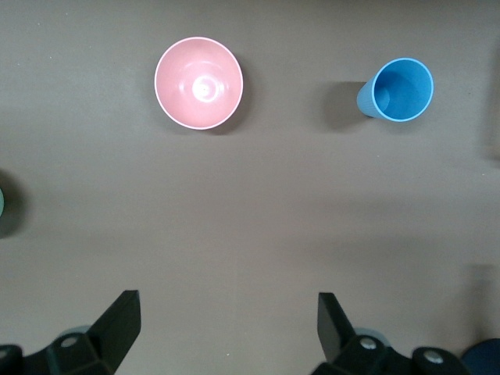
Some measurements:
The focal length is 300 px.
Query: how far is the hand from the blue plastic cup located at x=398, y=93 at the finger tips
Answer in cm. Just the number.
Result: 44.8
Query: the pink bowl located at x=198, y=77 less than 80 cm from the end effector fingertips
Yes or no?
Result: Yes.
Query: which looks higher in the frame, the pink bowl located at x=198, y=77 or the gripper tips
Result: The pink bowl located at x=198, y=77.
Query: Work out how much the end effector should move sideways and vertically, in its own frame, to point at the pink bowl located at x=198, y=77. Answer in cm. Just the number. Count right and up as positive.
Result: -7.3, 20.2
